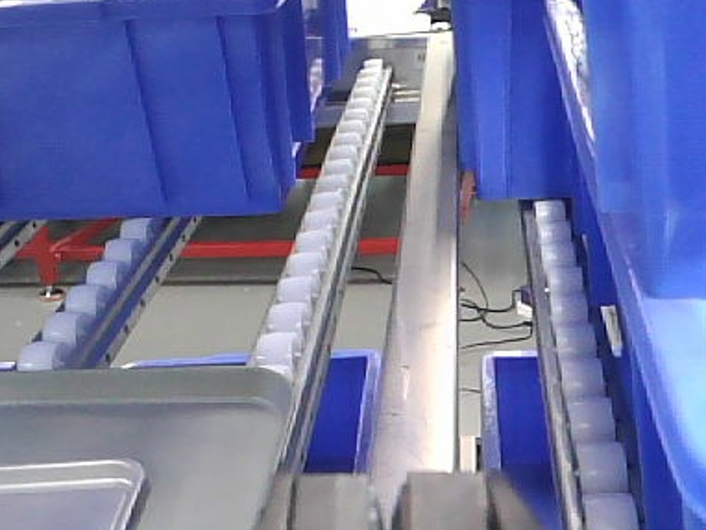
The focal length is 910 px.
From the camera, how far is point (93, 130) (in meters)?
0.67

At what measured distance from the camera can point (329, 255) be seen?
60.4 centimetres

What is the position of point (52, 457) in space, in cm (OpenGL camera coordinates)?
(-14.0, -9.0, -42.8)

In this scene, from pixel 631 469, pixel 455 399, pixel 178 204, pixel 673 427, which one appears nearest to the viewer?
pixel 673 427

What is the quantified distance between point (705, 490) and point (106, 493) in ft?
0.97

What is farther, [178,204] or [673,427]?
[178,204]

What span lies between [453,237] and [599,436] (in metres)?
0.27

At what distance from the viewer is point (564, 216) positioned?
62.8 cm

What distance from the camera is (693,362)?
0.20 m

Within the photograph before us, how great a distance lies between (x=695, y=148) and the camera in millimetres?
209

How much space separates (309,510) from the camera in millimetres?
98

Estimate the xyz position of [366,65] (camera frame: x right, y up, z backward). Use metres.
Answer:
(0.016, 0.225, -1.025)

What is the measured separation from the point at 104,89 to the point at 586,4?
462 mm

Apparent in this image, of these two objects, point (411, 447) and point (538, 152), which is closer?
point (411, 447)

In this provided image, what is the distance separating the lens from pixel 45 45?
2.116 feet

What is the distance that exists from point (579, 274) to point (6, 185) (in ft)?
1.43

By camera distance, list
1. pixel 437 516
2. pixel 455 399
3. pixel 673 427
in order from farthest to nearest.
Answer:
pixel 455 399, pixel 673 427, pixel 437 516

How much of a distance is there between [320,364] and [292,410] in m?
0.08

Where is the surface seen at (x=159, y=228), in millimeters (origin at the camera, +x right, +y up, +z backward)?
(-154, 30, -731)

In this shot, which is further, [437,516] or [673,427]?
[673,427]

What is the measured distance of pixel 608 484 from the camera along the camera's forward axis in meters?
0.39

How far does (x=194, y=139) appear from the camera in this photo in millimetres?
669

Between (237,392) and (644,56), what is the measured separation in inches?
11.47
